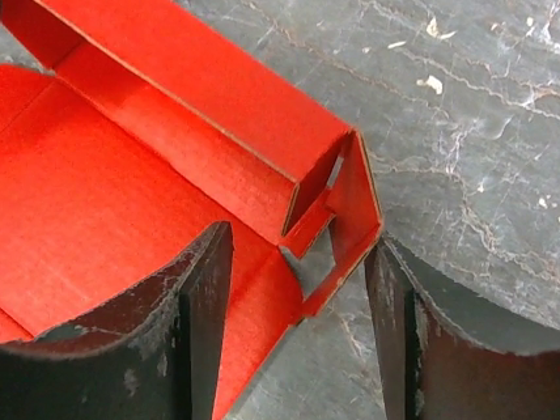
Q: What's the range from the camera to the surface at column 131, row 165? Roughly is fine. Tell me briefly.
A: Estimated at 206 millimetres.
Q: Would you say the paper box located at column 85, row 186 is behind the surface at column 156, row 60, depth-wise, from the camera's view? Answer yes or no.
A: yes
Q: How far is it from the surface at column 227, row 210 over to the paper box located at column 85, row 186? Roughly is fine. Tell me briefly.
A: Around 56 millimetres, point to point.
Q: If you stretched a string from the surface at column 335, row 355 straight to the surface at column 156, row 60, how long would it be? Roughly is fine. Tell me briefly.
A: I'd say 126 millimetres.
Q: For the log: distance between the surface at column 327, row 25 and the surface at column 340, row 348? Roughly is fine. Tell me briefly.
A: I'd say 131 millimetres.
